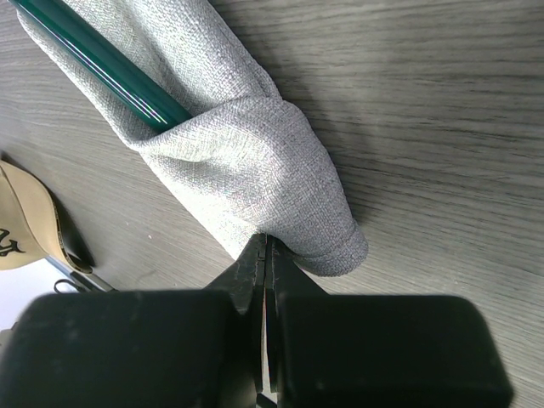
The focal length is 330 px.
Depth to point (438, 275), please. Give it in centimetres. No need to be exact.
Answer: The estimated depth of point (438, 275) from the camera is 13 cm.
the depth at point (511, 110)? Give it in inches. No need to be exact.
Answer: The estimated depth of point (511, 110) from the camera is 3 in.
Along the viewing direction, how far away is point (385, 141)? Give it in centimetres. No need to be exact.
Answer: The estimated depth of point (385, 141) from the camera is 11 cm.
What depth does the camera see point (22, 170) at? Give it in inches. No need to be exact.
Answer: Point (22, 170) lies at roughly 17 in from the camera.
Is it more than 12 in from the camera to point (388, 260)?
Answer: No.
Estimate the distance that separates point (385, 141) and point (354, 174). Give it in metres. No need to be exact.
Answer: A straight line from point (385, 141) to point (354, 174) would be 0.02 m long.
